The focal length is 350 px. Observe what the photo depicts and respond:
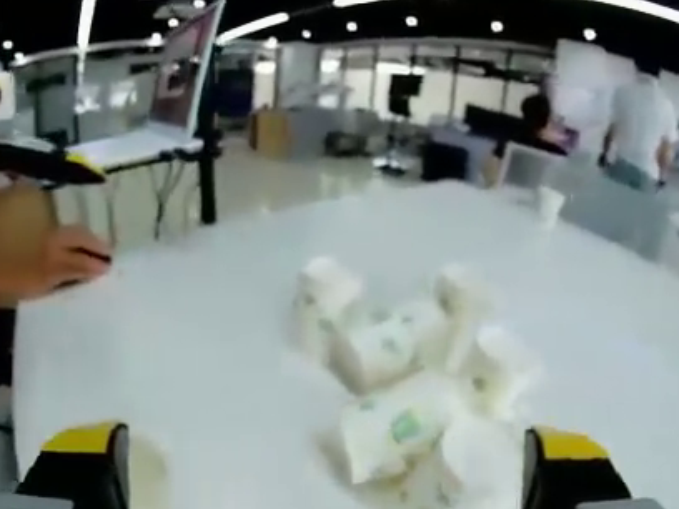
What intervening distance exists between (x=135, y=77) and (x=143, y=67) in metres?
0.20

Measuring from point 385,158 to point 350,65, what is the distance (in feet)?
5.53

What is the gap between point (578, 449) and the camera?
74 mm

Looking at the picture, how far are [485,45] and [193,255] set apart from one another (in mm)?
5634

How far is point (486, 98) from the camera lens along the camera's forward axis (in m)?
4.68

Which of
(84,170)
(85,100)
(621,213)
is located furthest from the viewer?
(85,100)

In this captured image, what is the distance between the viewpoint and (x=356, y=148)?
5146mm

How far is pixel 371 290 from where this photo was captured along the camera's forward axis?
440 millimetres

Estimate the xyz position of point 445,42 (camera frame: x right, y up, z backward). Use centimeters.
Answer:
(166.4, 331.5, -462.0)

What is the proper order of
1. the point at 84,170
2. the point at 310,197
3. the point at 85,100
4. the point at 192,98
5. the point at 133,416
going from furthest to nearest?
the point at 85,100 > the point at 310,197 > the point at 192,98 > the point at 84,170 > the point at 133,416

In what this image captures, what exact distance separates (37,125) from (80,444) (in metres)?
6.18

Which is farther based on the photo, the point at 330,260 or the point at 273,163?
the point at 273,163

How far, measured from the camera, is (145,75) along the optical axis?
14.352ft

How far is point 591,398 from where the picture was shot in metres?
0.27

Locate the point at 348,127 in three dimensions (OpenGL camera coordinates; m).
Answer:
(0.149, 1.904, -5.050)

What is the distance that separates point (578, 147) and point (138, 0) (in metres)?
5.48

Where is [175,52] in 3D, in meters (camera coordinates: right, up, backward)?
(-0.320, 0.411, -0.568)

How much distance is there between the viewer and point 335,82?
516.2 centimetres

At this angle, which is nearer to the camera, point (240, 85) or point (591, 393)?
point (591, 393)

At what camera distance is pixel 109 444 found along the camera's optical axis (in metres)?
0.08

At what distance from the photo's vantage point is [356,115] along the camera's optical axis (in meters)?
5.01

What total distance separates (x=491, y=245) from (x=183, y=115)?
59.0cm

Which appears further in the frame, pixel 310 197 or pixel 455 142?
pixel 455 142
